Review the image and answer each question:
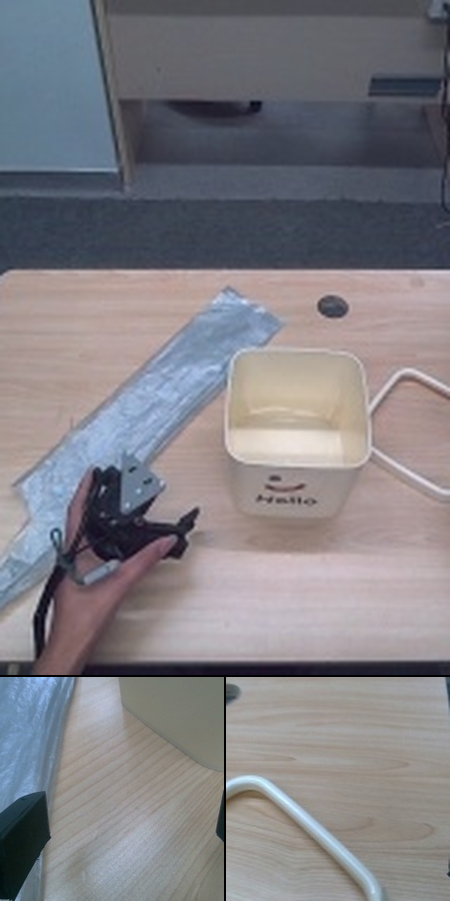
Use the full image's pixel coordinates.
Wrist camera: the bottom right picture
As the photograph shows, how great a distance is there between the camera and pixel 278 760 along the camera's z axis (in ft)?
0.91

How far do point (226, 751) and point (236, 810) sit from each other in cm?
7.4

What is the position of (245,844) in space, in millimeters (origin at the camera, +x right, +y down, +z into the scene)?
(-68, 41, 221)

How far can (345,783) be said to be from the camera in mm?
256

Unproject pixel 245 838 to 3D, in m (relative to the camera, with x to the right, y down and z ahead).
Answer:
(-0.069, 0.037, 0.224)

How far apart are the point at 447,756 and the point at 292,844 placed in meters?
0.15

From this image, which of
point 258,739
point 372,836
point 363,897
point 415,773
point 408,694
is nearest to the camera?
point 363,897

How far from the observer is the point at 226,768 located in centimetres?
27.2

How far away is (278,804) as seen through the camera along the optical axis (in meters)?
0.23

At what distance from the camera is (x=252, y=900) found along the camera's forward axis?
193mm

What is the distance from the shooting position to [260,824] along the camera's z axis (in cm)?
23.2

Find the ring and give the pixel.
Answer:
(290, 805)

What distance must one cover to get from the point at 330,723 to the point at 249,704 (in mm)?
99

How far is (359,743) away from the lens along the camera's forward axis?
28.7cm

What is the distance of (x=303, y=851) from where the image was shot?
21.6 cm

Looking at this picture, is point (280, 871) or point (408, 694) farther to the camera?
point (408, 694)

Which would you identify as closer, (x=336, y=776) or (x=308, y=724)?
(x=336, y=776)

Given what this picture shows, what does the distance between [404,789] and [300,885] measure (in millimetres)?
111
